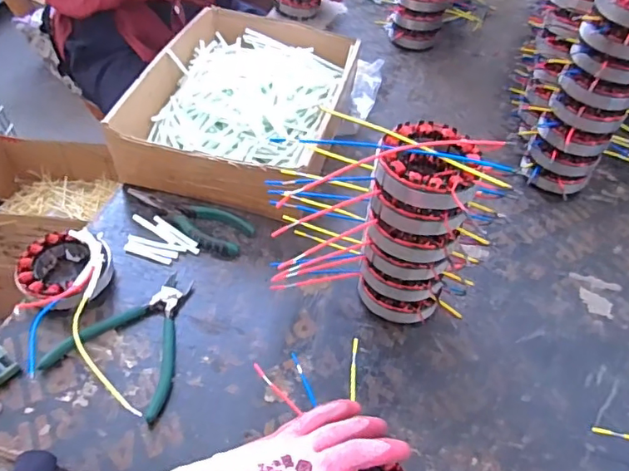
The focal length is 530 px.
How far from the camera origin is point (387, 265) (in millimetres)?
493

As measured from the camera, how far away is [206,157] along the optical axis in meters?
0.576

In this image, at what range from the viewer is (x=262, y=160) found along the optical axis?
2.216 ft

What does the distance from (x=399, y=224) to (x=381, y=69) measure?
1.574 feet

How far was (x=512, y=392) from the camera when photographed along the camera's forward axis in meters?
0.501

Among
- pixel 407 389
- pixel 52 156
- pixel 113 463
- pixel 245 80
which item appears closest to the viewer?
pixel 113 463

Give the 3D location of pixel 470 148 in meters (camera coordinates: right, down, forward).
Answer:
(0.131, -0.074, 0.441)

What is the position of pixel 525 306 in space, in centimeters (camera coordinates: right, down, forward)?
(22.9, 7.7, 57.1)

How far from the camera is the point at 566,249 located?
0.632 m

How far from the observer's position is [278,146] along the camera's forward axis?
2.230ft

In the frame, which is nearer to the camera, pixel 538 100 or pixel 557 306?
pixel 557 306

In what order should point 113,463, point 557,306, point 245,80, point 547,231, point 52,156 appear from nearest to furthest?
point 113,463 → point 557,306 → point 547,231 → point 245,80 → point 52,156

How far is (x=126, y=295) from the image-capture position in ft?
1.801

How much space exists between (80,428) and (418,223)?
337 millimetres

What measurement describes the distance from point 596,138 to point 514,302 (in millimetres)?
238

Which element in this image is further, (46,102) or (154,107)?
(46,102)

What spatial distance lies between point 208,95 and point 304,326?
0.347m

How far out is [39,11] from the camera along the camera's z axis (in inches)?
42.34

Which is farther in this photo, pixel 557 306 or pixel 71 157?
pixel 71 157

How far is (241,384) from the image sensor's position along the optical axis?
48.9cm

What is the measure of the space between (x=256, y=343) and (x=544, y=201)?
426 mm

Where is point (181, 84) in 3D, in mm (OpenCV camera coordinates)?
(-181, -207, 722)

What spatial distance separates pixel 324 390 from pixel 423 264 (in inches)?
5.87
